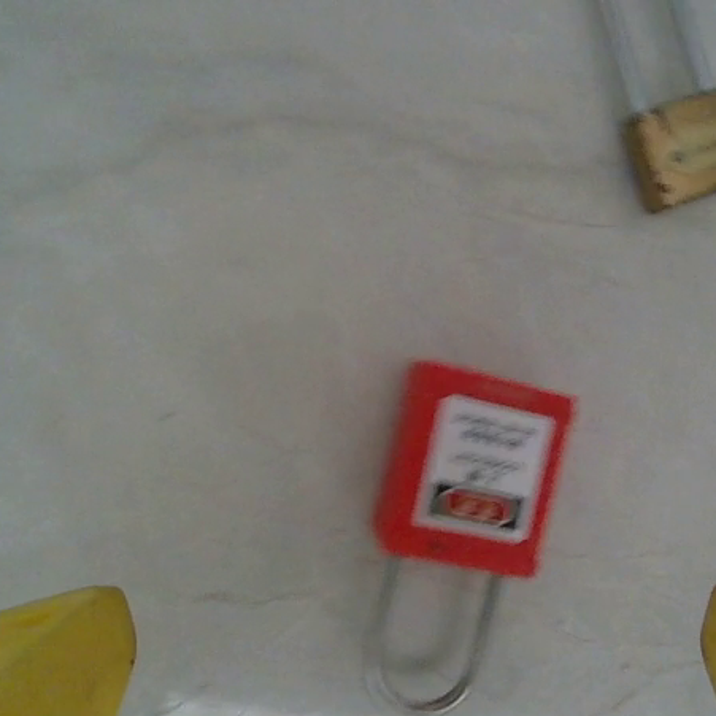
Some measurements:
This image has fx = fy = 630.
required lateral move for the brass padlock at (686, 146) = right
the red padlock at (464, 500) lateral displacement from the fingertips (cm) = 1.1 right
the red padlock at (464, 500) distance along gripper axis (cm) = 4.9
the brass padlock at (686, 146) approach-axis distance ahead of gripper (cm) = 10.2
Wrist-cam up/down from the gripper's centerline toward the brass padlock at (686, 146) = up
